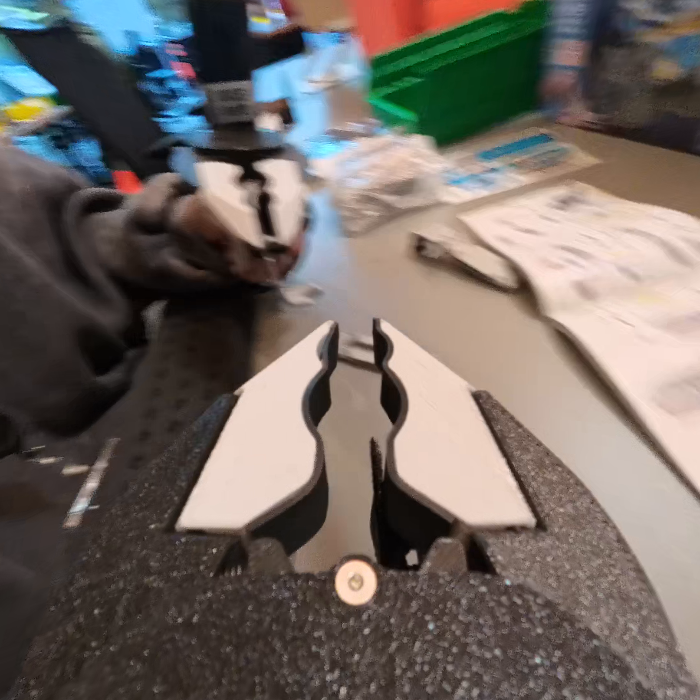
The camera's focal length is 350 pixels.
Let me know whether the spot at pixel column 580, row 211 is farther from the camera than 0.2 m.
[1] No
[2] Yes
[2] Yes
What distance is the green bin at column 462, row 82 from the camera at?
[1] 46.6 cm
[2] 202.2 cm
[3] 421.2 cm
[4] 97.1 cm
[1] 46.6 cm
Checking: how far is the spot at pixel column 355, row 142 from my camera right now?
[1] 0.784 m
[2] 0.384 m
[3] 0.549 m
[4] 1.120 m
[3] 0.549 m
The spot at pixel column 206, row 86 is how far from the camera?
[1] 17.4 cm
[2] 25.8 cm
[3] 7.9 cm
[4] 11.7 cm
[2] 25.8 cm
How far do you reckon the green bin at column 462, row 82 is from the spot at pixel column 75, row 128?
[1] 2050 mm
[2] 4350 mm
[2] 4350 mm
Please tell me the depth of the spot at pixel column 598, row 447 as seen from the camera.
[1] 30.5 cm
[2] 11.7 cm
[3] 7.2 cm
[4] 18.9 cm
[4] 18.9 cm
